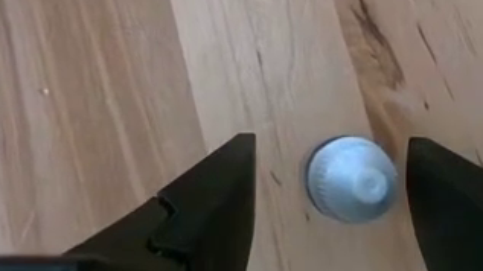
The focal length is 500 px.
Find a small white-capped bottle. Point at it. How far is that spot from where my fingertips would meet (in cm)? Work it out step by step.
Where the fingertips would meet: at (342, 162), depth: about 11.0 cm
Small white-capped bottle: at (352, 180), depth: about 9.9 cm
Ahead = object depth - fingertip depth = 9.9 - 11.0 = -1.1 cm
Right of the fingertips: about 0.1 cm
Down from the fingertips: about 0.2 cm
Straight-line distance = sqrt(ahead^2 + right^2 + down^2) = sqrt((-1.1)^2 + 0.1^2 + 0.2^2) = 1.1 cm
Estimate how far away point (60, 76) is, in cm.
13.3
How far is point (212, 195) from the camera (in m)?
0.07
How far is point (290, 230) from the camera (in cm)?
12.9
